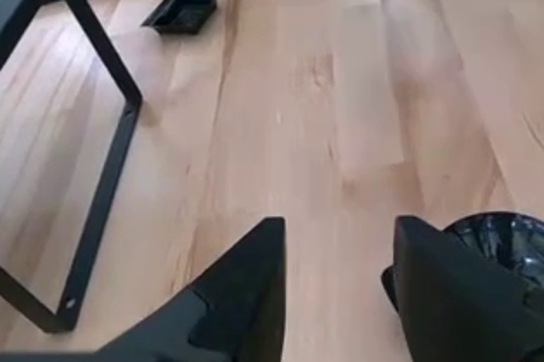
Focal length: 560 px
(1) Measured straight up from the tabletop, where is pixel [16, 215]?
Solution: 0.0 cm
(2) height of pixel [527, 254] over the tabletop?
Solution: 2.7 cm
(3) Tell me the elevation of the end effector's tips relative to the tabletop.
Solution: 16.7 cm
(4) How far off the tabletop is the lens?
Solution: 25.6 cm
